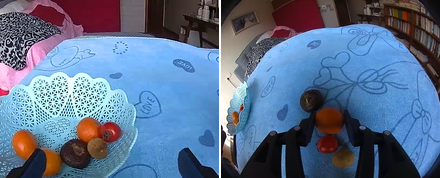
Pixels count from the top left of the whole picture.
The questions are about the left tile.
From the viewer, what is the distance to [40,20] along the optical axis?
141.4cm

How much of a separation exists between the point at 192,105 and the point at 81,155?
0.23 metres

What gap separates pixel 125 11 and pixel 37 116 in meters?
3.66

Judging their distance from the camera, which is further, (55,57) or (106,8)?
(106,8)

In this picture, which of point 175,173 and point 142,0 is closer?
point 175,173

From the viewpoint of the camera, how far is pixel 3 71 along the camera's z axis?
1.04m

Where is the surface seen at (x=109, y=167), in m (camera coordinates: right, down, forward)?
(0.000, 0.082, 0.162)

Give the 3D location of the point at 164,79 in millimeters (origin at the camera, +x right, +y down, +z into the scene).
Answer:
(131, -24, 385)

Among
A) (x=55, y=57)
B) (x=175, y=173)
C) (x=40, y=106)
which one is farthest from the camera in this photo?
(x=55, y=57)

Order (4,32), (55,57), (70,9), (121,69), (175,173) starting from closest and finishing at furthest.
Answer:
(175,173) < (121,69) < (55,57) < (4,32) < (70,9)

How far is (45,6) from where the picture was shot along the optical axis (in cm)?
195.2

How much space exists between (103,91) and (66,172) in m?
0.14

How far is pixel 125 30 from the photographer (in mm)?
3635

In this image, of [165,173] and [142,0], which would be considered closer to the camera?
[165,173]

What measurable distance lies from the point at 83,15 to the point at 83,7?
0.17 m

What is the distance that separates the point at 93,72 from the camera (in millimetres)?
410

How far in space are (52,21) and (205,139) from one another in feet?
6.48

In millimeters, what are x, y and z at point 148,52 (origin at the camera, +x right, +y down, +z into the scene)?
(121, -114, 510)

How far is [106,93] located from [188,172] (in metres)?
0.20

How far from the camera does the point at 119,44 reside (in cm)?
55.3

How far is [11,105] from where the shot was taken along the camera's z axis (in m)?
0.24

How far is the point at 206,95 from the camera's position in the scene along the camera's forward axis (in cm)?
33.1

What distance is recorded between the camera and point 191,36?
2898 millimetres
